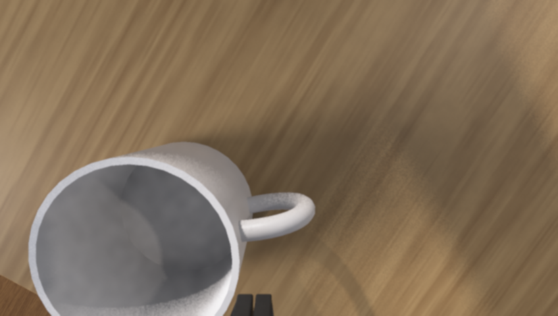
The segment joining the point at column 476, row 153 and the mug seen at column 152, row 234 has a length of 217 mm.
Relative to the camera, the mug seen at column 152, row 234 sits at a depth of 213 mm.
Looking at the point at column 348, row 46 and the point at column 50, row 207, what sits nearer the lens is the point at column 50, row 207.
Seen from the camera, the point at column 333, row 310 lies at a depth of 225 mm.
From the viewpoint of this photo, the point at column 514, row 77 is 206 mm away.
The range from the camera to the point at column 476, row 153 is 212 mm.
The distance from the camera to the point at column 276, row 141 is 210 mm.
